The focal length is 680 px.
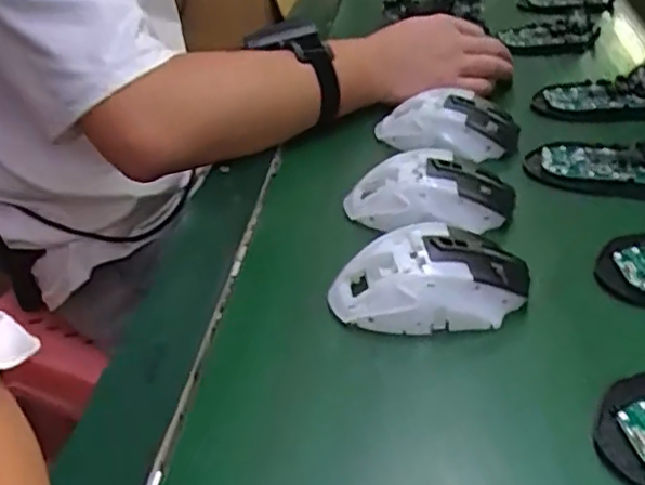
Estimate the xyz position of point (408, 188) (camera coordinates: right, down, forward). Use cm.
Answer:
(5.7, -3.5, 45.0)

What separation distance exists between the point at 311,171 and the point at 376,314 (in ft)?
0.578

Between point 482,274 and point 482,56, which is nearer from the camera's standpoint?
point 482,274

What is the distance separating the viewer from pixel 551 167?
0.506 meters

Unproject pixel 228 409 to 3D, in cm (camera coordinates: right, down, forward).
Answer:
(-4.8, 8.5, 34.8)

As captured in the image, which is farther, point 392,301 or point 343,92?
point 343,92

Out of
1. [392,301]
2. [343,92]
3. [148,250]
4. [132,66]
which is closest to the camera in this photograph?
[392,301]

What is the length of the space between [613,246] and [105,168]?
40.8cm

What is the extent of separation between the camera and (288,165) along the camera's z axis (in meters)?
0.529

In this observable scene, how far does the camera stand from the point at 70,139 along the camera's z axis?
0.554m

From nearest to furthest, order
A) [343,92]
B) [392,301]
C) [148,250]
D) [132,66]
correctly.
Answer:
[392,301] < [132,66] < [343,92] < [148,250]

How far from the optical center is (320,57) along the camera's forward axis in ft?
1.767

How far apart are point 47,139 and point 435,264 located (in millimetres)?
377

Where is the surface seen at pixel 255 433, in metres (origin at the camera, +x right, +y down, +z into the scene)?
(-0.033, 0.094, 0.337)

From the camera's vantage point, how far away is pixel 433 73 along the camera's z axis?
58.8 cm

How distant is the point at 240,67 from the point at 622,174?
0.283 m

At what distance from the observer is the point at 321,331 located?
1.237 ft

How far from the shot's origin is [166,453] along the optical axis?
0.324m

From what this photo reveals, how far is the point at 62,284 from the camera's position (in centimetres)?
68.5

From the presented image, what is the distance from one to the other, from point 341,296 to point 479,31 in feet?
1.034

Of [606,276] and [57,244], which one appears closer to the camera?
[606,276]

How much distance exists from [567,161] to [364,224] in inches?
6.62

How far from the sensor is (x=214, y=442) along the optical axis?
33.3 cm
